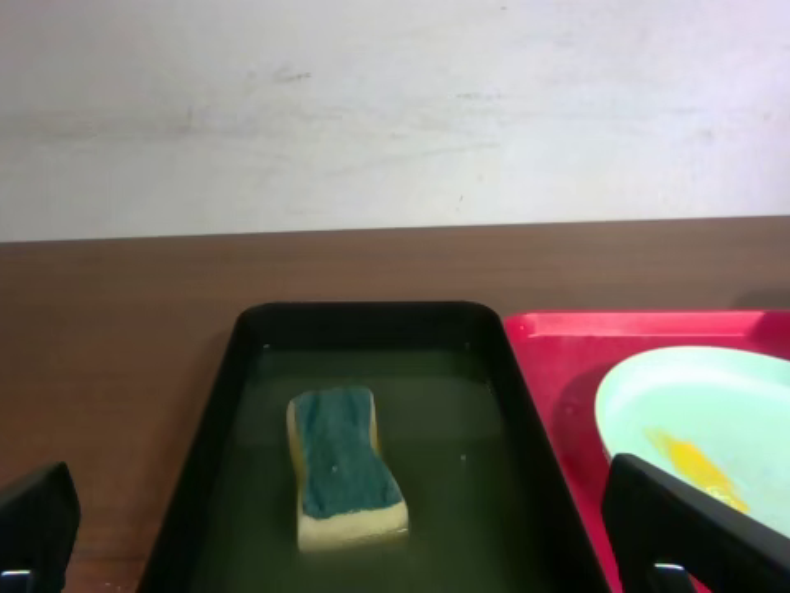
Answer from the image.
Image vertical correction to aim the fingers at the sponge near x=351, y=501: Down.
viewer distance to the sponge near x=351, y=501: 258 millimetres.
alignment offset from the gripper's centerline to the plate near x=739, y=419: Right: 251 millimetres, down: 144 millimetres.
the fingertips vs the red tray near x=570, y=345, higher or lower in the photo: Lower.
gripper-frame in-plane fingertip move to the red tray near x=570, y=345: Right: 176 millimetres, down: 142 millimetres.
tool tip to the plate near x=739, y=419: 349 millimetres.
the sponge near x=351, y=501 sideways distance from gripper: Right: 5 millimetres.
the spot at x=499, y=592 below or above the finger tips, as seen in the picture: Below.
